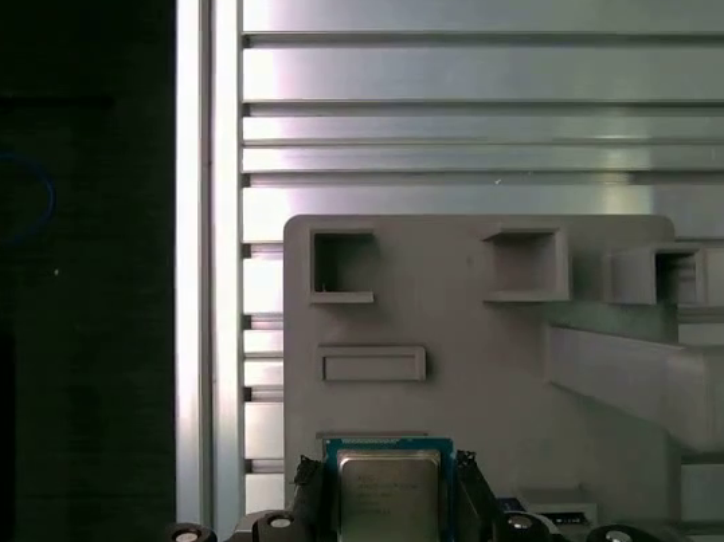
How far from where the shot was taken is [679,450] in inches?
11.52

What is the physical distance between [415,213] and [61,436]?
1.12 m

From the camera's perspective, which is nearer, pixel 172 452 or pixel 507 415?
pixel 507 415

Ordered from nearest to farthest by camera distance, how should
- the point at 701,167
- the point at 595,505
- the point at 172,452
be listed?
the point at 595,505 → the point at 701,167 → the point at 172,452

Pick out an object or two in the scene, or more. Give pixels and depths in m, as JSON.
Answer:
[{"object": "cpu", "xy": [388, 501], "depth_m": 0.147}]

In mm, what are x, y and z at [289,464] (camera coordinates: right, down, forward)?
(-39, 105, 285)

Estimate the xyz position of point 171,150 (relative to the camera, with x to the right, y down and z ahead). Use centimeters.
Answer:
(-41.2, -26.0, 114.2)

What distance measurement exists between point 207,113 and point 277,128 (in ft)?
0.14

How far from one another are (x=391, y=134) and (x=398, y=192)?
0.109ft

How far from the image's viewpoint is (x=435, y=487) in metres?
0.15

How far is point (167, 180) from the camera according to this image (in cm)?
114.0

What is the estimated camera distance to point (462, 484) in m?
0.14

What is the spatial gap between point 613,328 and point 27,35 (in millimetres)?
1335

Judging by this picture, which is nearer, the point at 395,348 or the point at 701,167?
the point at 395,348

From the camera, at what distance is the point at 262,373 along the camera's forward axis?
0.29 m

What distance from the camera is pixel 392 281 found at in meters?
0.29

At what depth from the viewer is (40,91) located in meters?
1.14

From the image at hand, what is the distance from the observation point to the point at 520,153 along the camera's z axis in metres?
0.30
